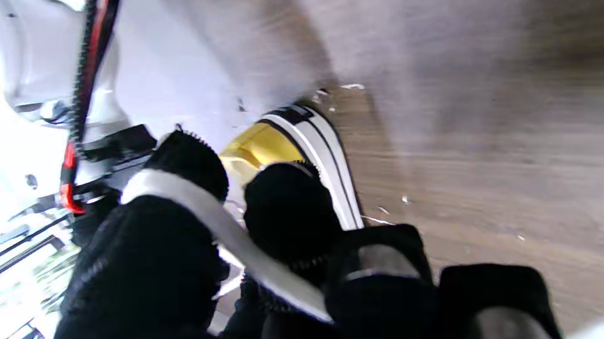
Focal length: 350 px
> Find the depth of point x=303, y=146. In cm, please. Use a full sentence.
Point x=303, y=146 lies at roughly 21.9 cm from the camera.
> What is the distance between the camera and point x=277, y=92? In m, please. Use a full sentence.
The distance between the lens and point x=277, y=92 is 0.269 m.
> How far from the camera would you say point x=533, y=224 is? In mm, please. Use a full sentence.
Point x=533, y=224 sits 170 mm from the camera.
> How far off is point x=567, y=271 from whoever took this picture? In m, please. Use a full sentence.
Seen from the camera, point x=567, y=271 lies at a depth of 0.169 m.
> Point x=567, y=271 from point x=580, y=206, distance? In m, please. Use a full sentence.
The straight-line distance between point x=567, y=271 and point x=580, y=206 is 0.043 m.
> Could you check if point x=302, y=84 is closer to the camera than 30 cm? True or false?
true
